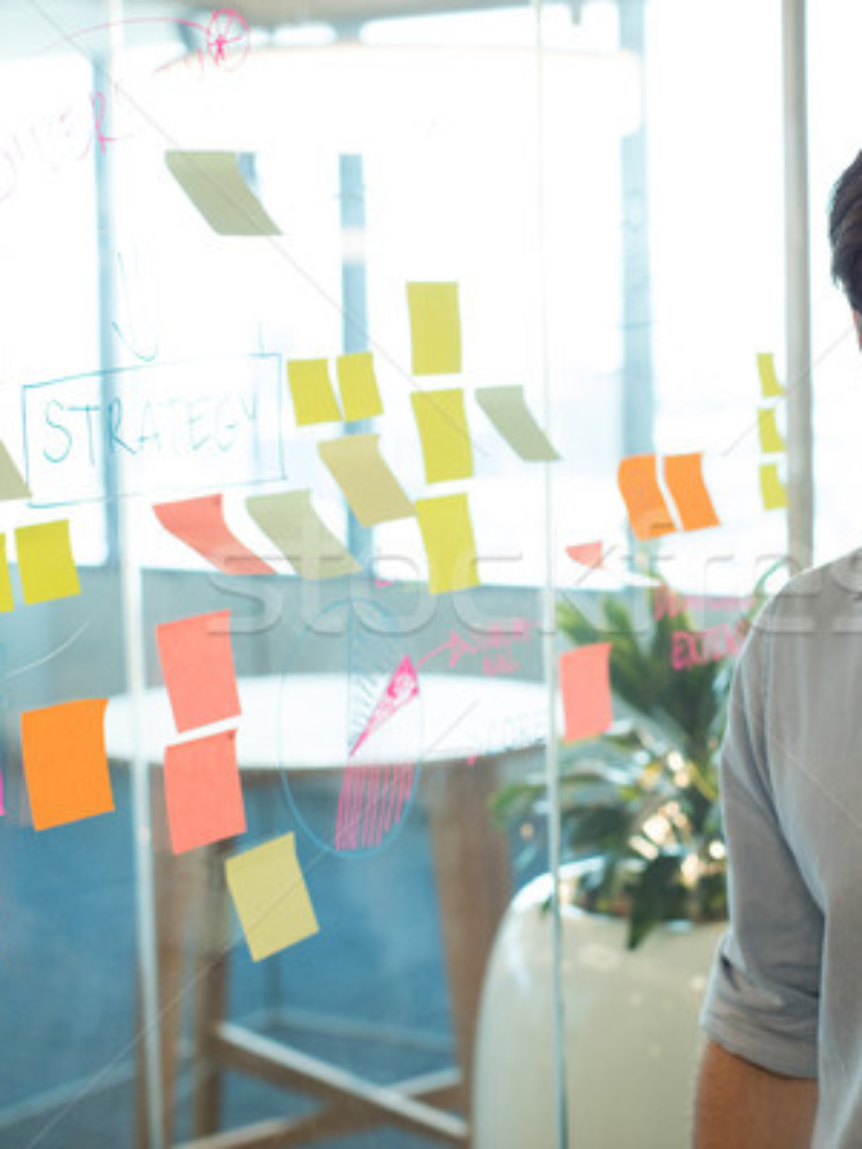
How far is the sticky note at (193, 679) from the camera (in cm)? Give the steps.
Opposite edges: (190, 617), (211, 725)
Physical size ≈ 8.0 cm
Size in the image = sqrt((211 - 190)^2 + (725 - 617)^2) = 110 px
Focal length ≈ 1540 px
Distance from the camera = focal length * physical size / size in the image = 1540 * 8.0 / 110 = 112.0 cm
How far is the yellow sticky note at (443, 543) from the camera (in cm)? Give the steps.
Opposite edges: (439, 495), (456, 591)
Physical size ≈ 8.3 cm
Size in the image = sqrt((456 - 439)^2 + (591 - 495)^2) = 97 px
Distance from the camera = focal length * physical size / size in the image = 1540 * 8.3 / 97 = 131.8 cm
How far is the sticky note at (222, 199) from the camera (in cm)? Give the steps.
Opposite edges: (165, 153), (280, 234)
Physical size ≈ 10.0 cm
Size in the image = sqrt((280 - 165)^2 + (234 - 153)^2) = 141 px
Distance from the camera = focal length * physical size / size in the image = 1540 * 10.0 / 141 = 109.2 cm
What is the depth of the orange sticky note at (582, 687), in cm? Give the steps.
Opposite edges: (583, 645), (588, 739)
Physical size ≈ 9.1 cm
Size in the image = sqrt((588 - 583)^2 + (739 - 645)^2) = 94 px
Distance from the camera = focal length * physical size / size in the image = 1540 * 9.1 / 94 = 149.1 cm
